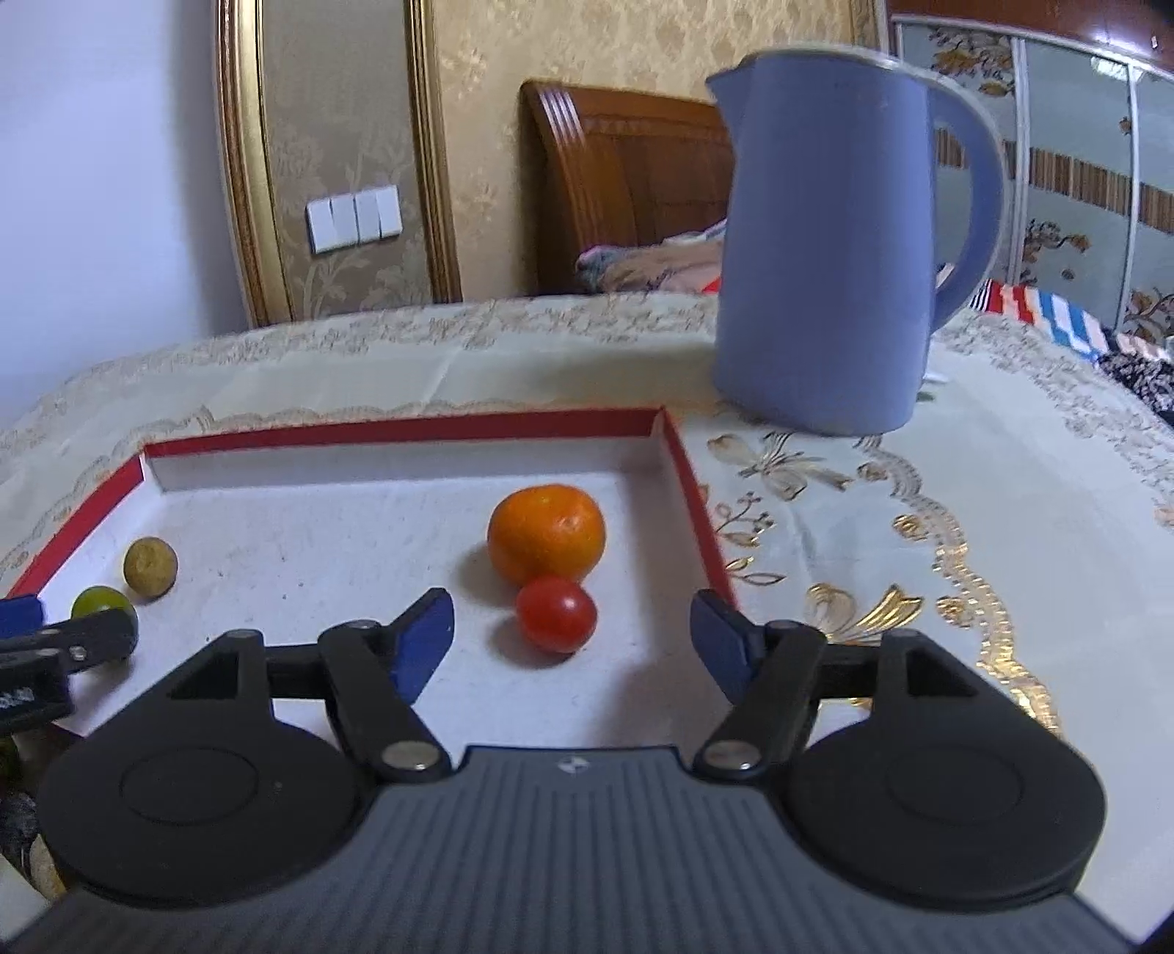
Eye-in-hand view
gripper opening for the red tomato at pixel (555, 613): 27 mm.
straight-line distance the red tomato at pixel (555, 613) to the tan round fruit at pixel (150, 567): 190 mm.
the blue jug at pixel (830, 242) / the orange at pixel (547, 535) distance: 222 mm.
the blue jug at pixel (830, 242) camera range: 260 mm.
